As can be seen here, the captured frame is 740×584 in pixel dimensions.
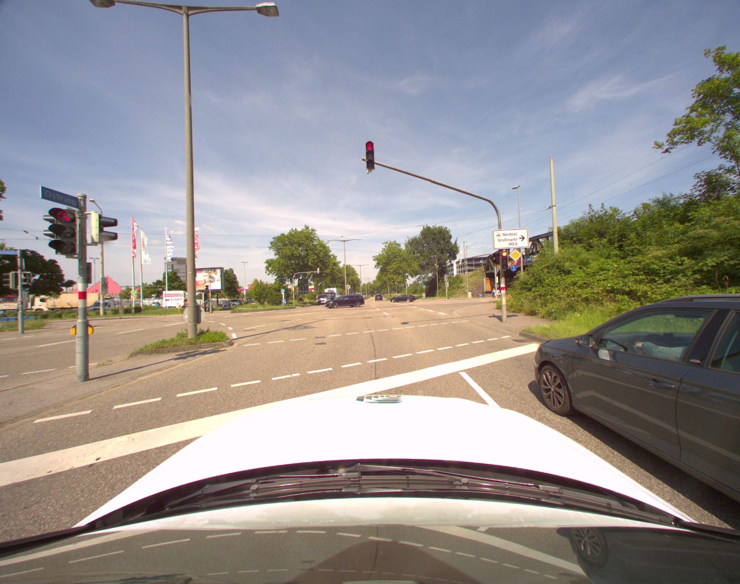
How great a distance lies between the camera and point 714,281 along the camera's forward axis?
8.40 metres

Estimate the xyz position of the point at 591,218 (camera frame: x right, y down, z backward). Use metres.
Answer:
(15.49, -5.10, -19.87)

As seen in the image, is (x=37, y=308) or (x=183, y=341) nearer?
(x=183, y=341)

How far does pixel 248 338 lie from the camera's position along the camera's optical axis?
9.64 meters

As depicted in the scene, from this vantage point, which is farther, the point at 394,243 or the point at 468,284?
the point at 394,243

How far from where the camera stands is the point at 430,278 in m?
63.7

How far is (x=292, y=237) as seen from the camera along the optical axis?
44.7 m

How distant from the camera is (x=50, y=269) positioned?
3597 centimetres

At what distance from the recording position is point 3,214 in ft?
106

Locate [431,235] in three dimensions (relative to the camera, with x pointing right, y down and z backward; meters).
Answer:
(12.85, -12.28, -63.32)

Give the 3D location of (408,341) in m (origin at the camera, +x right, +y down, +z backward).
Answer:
(0.99, 1.51, -8.27)

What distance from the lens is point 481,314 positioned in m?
16.1

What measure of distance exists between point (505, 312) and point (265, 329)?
529 inches

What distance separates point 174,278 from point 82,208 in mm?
65402

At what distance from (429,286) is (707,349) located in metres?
69.4

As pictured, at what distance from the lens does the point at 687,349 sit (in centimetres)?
196

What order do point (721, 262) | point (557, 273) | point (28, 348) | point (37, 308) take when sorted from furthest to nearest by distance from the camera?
point (37, 308) → point (557, 273) → point (28, 348) → point (721, 262)

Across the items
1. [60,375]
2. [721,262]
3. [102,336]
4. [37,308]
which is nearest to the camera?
[60,375]

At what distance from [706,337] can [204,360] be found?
7.92 meters

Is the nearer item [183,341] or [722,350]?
[722,350]

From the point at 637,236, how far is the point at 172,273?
70896 millimetres

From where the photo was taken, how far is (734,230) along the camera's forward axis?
8.38 m

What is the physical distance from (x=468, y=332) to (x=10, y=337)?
21.1 meters
